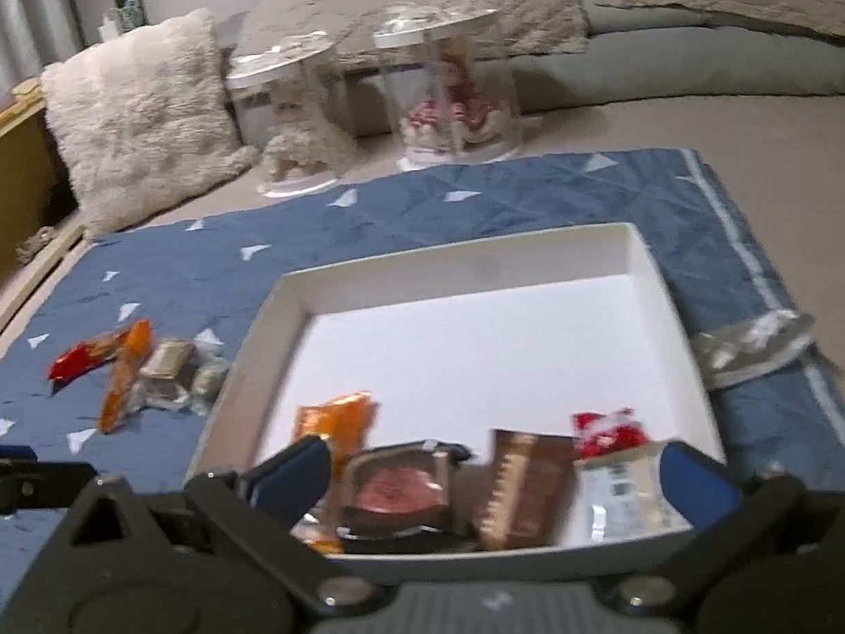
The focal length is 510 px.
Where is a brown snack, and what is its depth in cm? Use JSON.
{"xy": [530, 481], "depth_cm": 28.6}
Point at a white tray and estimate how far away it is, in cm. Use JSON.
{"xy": [518, 332], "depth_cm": 40.3}
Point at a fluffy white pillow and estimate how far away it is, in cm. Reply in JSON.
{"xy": [144, 129], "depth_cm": 67.2}
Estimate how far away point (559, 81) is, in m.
0.818
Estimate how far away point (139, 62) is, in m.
0.637
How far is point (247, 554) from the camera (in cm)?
6.3
